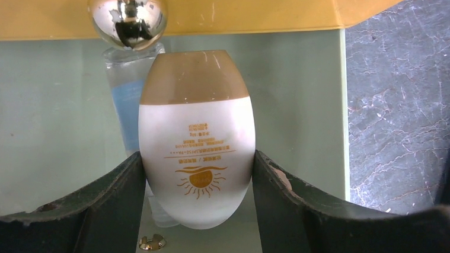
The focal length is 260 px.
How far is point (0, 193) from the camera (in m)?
0.194
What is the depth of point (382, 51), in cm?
24.1
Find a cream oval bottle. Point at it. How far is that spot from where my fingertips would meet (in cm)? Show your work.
Where the fingertips would meet: pixel (199, 157), depth ≈ 14.9 cm
Cream oval bottle: pixel (195, 109), depth ≈ 11.3 cm
Forward = object depth - fingertip depth = 11.3 - 14.9 = -3.6 cm
Right of the fingertips ≈ -0.1 cm
Down from the fingertips ≈ -2.6 cm
Straight-line distance = √(forward² + right² + down²) = √((-3.6)² + (-0.1)² + (-2.6)²) = 4.4 cm
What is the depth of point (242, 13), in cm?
10.1
